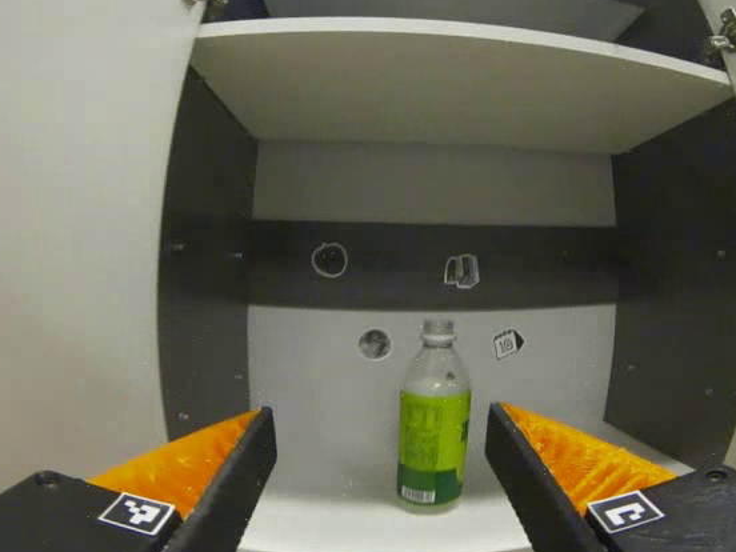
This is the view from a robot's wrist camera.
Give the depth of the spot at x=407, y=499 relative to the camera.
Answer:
That's 35.2 cm.
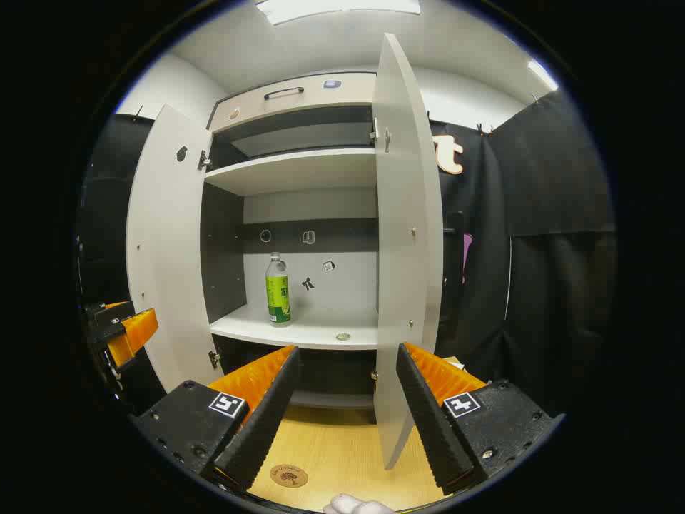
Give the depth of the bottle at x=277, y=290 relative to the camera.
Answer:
That's 52.3 cm.
